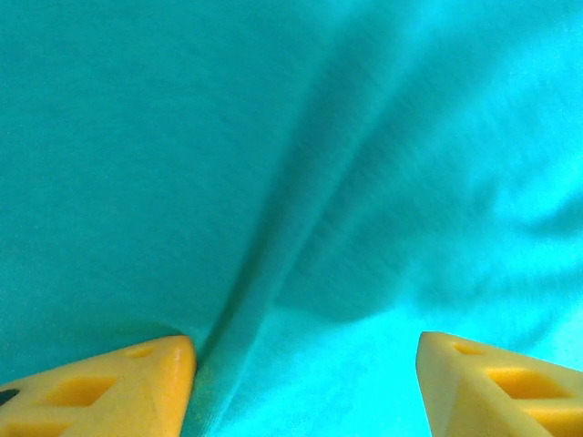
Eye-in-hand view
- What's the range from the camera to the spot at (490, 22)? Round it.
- 8 cm
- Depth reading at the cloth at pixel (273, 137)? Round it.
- 8 cm
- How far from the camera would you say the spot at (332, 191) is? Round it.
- 9 cm
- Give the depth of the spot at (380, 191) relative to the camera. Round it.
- 9 cm
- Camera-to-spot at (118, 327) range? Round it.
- 8 cm
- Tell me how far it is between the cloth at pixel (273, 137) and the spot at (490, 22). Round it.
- 6 cm
